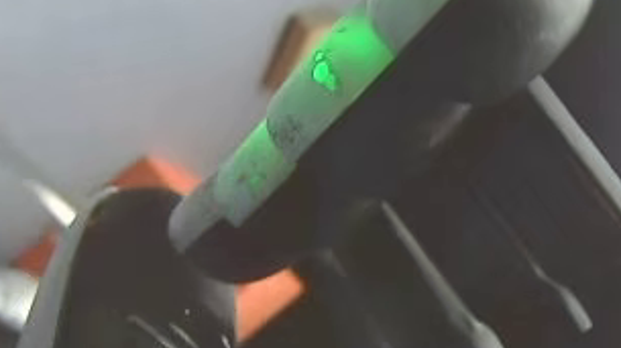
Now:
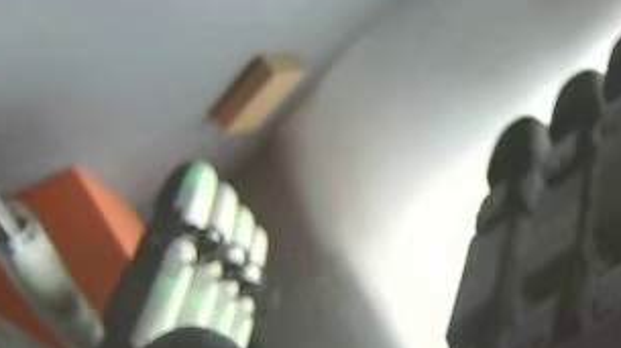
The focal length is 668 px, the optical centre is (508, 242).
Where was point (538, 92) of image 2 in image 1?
hidden
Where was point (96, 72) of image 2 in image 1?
[130, 58]
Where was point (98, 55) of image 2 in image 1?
[126, 41]
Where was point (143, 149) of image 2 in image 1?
[205, 127]
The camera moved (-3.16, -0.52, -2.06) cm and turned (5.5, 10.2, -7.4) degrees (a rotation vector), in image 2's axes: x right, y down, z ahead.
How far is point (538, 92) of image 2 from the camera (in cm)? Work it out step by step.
Same point in image 1: hidden, so can't triangulate
Depth ~ 43.8 cm
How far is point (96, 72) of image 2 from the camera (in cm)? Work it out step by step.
Same point in image 1: (130, 58)
Lens distortion: small
Corrected for the turn = (130, 58) rotated by (-5.5, -10.2, 7.4) degrees = (-6, 48)
Parallax in x = -6 - 96 = -102 px
Pixels from centre = -6 - 508 = -514 px
Depth = (focal length * move right - pixels from centre * move ahead) / parallax = (668 * (-3.16) - (-514) * (-2.06)) / (-102) = (-2110.88 - 1058.84) / (-102) = -3169.72 / (-102) = 31.1 cm
